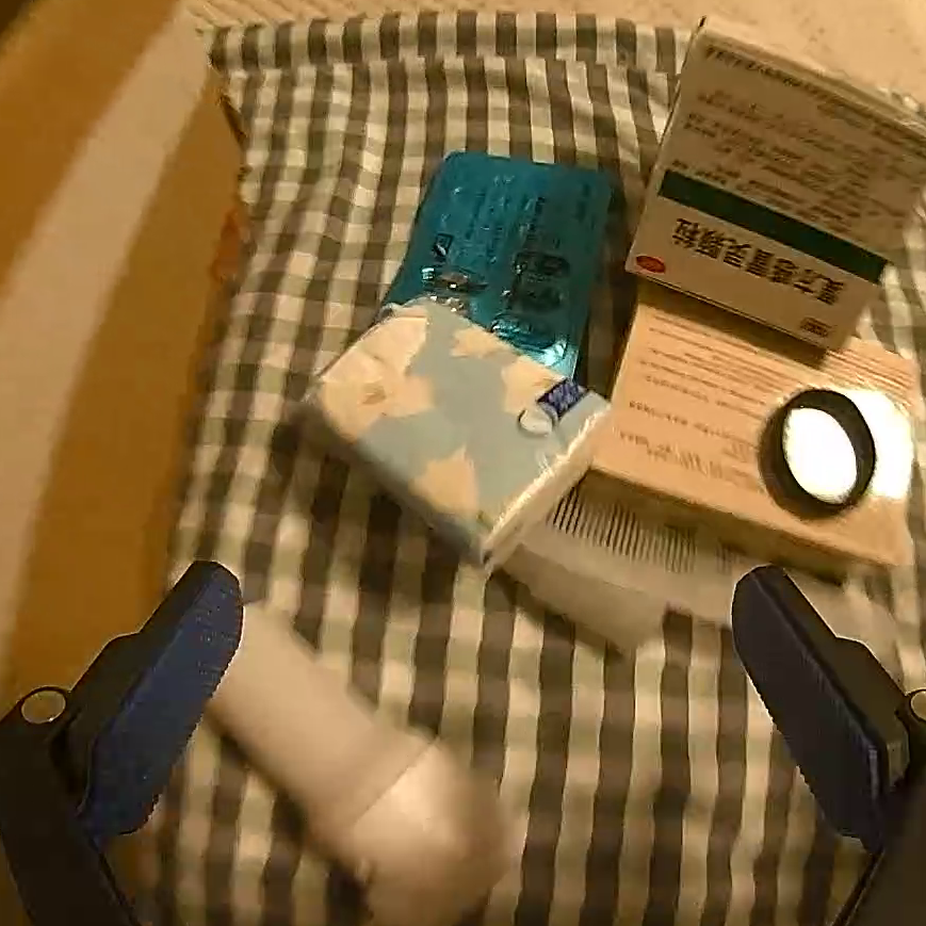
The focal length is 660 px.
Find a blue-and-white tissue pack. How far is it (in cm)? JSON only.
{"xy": [458, 416], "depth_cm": 16.3}
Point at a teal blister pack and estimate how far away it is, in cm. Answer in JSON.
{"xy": [512, 247], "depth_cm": 22.9}
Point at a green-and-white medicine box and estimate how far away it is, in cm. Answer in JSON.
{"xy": [776, 194], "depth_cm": 15.9}
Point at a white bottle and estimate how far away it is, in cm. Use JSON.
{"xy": [352, 768], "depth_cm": 13.3}
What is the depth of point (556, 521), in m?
0.18
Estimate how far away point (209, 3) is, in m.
0.30
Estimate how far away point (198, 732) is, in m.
0.16
